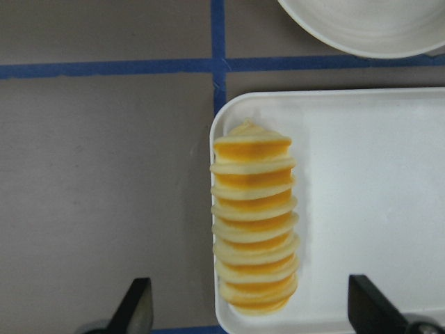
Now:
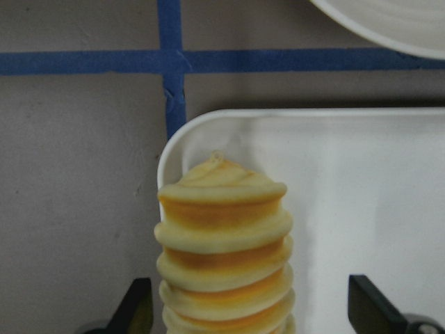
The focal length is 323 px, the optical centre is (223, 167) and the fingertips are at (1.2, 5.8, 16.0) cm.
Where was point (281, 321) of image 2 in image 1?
[291, 228]
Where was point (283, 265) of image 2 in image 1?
[291, 187]
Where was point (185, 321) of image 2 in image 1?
[229, 226]
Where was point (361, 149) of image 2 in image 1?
[336, 117]
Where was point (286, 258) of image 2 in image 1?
[293, 184]
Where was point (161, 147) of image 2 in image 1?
[211, 119]
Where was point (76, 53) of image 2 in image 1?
[160, 61]
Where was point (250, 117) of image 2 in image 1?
[268, 96]
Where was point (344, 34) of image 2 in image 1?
[322, 47]
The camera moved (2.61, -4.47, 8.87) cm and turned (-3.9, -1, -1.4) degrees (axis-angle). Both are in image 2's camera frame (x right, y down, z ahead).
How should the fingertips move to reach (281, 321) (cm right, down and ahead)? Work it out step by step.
Same point in image 1: (291, 228)
Lens distortion: small
Without the rotation = (291, 228) rotated by (3.9, 1, 1.4) degrees = (295, 207)
Parallax in y = 207 − 321 = -114 px
Pixels from centre = 207 − 167 = 40 px
Depth = (focal length × move down − pixels from centre × move ahead) ÷ parallax = (323 × (-4.47) − 40 × 8.87) ÷ (-114) = (-1443.81 − 354.8) ÷ (-114) = -1798.61 ÷ (-114) = 15.8 cm
Right of the camera = (x − centre x) × depth ÷ focal length = (281 − 223) × 15.8 ÷ 323 = 2.8 cm
Down from the camera = (y − centre y) × depth ÷ focal length = (321 − 167) × 15.8 ÷ 323 = 7.5 cm
From the fingertips = (right, down, depth) − fingertips = (2.8, 7.5, 15.8) − (1.2, 5.8, 16.0) = (1.6, 1.7, -0.2) cm
Between the fingers? no
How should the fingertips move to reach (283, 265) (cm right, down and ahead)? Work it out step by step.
Same point in image 1: (291, 187)
Lens distortion: small
Without the rotation = (291, 187) rotated by (3.9, 1, 1.4) degrees = (297, 167)
Parallax in y = 167 − 265 = -98 px
Pixels from centre = 167 − 167 = 0 px
Depth = (focal length × move down − pixels from centre × move ahead) ÷ parallax = (323 × (-4.47) − 0 × 8.87) ÷ (-98) = (-1443.81 − 0) ÷ (-98) = -1443.81 ÷ (-98) = 14.7 cm
Right of the camera = (x − centre x) × depth ÷ focal length = (283 − 223) × 14.7 ÷ 323 = 2.7 cm
Down from the camera = (y − centre y) × depth ÷ focal length = (265 − 167) × 14.7 ÷ 323 = 4.5 cm
From the fingertips = (right, down, depth) − fingertips = (2.7, 4.5, 14.7) − (1.2, 5.8, 16.0) = (1.5, -1.3, -1.3) cm
Between the fingers? maybe
